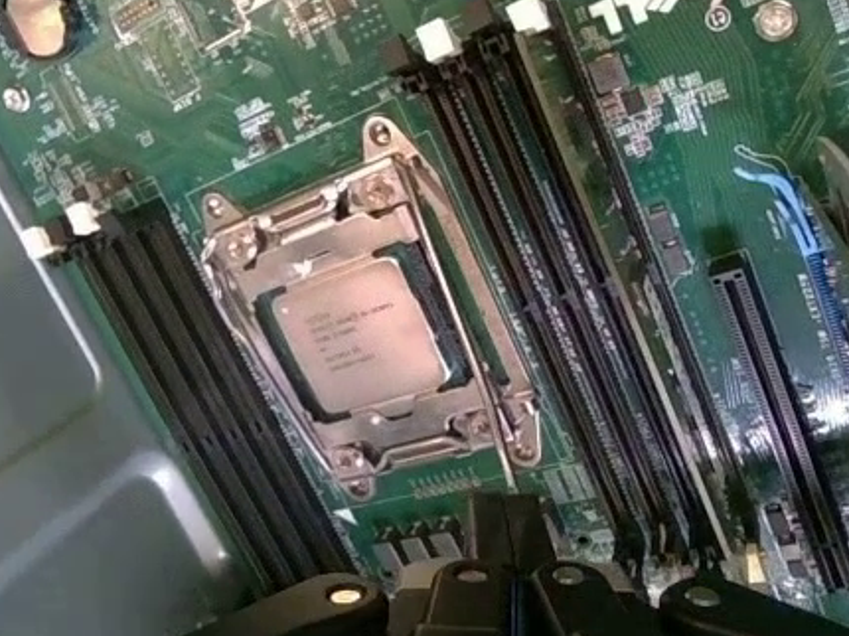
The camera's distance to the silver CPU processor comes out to 21 cm.
